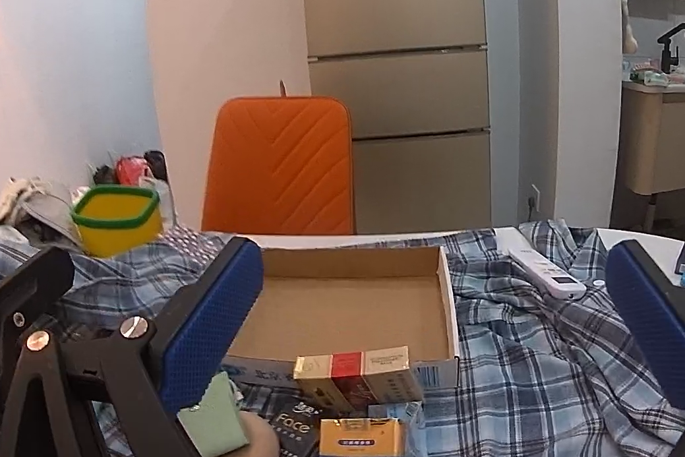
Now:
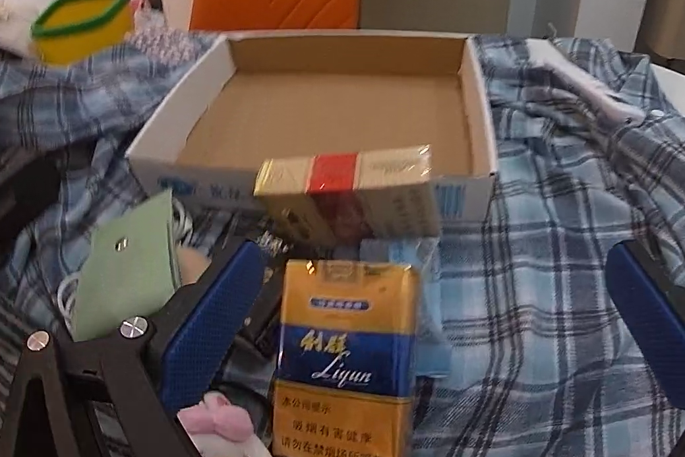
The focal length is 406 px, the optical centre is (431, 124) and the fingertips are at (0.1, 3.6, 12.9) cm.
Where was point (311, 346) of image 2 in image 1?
out of view
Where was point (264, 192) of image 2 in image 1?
[300, 377]
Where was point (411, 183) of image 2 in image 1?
[398, 370]
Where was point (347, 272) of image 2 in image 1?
[359, 424]
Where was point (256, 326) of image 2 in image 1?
out of view
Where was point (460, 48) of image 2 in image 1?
[436, 254]
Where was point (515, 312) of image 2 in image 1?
[478, 444]
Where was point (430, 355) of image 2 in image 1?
out of view
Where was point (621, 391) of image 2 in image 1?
out of view
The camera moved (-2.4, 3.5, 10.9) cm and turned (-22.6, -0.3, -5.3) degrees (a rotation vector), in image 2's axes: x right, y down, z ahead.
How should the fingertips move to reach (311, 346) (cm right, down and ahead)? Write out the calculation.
In image 1: out of view, so can't triangulate
Depth ≈ 13.5 cm
Right of the camera ≈ -4.7 cm
Down from the camera ≈ 8.6 cm
Offset = (right, down, depth) - fingertips = (-4.7, 8.6, 13.5) - (0.1, 3.6, 12.9) = (-4.8, 5.0, 0.6) cm
Between the fingers? no
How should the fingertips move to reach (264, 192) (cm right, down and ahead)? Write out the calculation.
In image 1: (300, 377)
Lens distortion: too large to triangulate
Depth ≈ 18.6 cm
Right of the camera ≈ -8.2 cm
Down from the camera ≈ 3.3 cm
Offset = (right, down, depth) - fingertips = (-8.2, 3.3, 18.6) - (0.1, 3.6, 12.9) = (-8.3, -0.3, 5.7) cm
Between the fingers? no
